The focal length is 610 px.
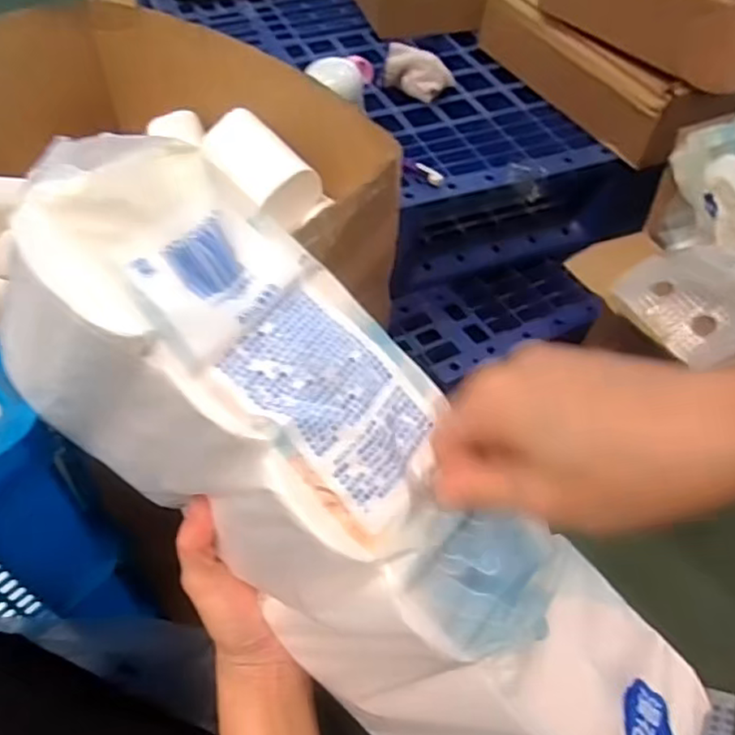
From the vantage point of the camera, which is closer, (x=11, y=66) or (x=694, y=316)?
(x=694, y=316)

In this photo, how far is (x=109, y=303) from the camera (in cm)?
21.0

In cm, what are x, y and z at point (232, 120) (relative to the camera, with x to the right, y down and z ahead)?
(-13.5, -24.0, 61.1)

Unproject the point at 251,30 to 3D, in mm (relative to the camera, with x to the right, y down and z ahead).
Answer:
(-204, -570, 1077)

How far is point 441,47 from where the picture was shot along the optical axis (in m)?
1.062

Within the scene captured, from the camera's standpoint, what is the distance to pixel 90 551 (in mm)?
411

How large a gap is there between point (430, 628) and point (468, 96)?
2.834ft

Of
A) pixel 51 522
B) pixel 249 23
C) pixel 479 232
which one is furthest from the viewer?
pixel 249 23

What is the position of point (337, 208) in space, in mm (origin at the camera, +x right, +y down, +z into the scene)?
(-24, -114, 456)

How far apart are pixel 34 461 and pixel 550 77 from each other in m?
0.869

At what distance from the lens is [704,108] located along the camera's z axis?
28.72 inches

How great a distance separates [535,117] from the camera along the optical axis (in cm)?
92.1

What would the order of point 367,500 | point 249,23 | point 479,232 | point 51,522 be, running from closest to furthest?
point 367,500
point 51,522
point 479,232
point 249,23

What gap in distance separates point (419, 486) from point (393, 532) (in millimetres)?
29

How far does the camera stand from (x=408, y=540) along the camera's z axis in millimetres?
240

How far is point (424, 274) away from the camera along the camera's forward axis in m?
0.882

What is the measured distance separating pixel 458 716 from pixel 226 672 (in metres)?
0.131

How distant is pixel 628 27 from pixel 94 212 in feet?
2.599

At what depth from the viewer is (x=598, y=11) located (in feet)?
2.714

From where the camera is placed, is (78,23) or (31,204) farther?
(78,23)

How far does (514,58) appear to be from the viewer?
96.8 cm

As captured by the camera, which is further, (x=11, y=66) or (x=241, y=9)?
(x=241, y=9)

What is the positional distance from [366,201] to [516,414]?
300mm
